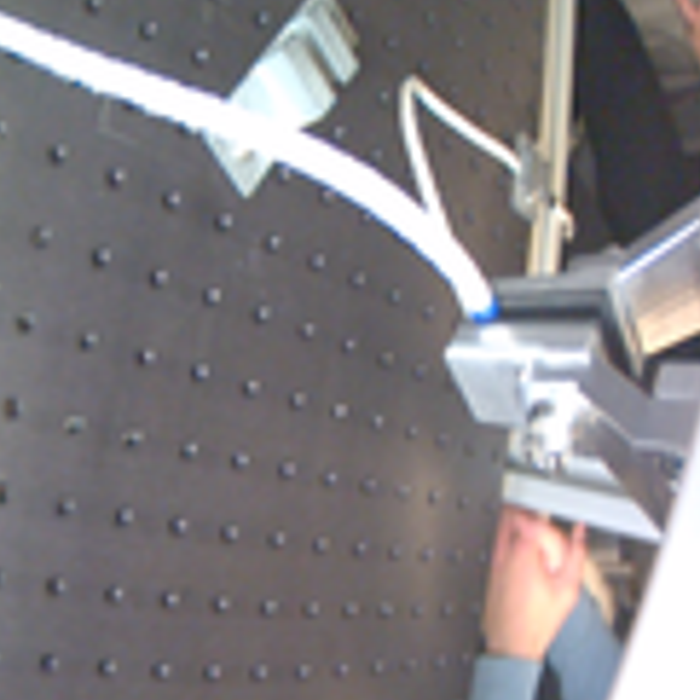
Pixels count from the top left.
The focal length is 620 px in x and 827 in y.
I want to know how far the fixture at pixel (292,78) is from the camera. Maybe 0.246 m.
Estimate the distance between the camera and the point at (419,604). About 0.331 m from the camera.
Calculate the distance from the fixture at pixel (292,78) to the point at (118,662). ~0.194 m
If you measured from the camera, how much farther would the point at (269,471) be than the point at (118,662)? It's 0.041 m deeper.
Checking: how far is the point at (199,37) from my camera right now? Looks like 0.243 m.
Work out whether the point at (14,176) or the point at (361,43) is the more distant one. The point at (361,43), I'd say.
